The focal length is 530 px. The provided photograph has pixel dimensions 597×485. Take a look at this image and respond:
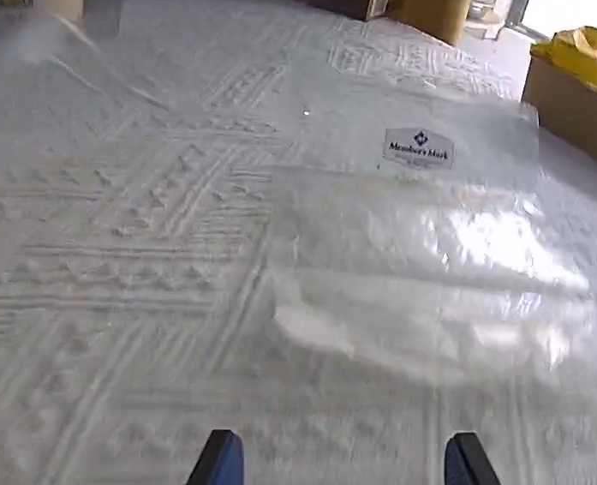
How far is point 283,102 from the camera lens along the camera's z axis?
1.177 feet

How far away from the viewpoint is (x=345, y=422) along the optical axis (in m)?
0.165

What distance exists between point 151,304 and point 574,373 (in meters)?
0.174

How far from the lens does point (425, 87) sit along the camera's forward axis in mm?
433

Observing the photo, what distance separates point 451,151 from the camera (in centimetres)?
29.6

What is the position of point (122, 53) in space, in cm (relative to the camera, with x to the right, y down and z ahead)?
(-14.6, -15.9, 40.2)

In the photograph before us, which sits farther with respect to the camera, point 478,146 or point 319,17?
point 319,17

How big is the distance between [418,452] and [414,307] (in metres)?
0.070

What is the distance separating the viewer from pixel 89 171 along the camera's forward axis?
0.262 m

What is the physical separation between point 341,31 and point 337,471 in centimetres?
48.3

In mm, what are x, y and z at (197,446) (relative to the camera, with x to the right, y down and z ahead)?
(-32, 62, 151)

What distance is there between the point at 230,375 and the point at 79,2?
451mm

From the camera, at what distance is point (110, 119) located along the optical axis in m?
0.310

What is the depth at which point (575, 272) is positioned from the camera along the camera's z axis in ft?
0.826

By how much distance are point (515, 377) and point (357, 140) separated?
0.188 metres

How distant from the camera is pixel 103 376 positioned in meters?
0.167

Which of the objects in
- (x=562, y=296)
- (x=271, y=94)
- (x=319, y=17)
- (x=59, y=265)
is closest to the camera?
(x=59, y=265)

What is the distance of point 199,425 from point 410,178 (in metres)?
0.196

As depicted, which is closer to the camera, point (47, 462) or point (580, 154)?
point (47, 462)

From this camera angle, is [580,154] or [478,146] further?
[580,154]

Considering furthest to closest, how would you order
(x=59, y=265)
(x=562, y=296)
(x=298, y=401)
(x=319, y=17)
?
(x=319, y=17), (x=562, y=296), (x=59, y=265), (x=298, y=401)

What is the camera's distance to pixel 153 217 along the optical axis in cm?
23.8

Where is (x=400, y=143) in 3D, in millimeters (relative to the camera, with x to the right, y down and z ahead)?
(58, -58, 299)
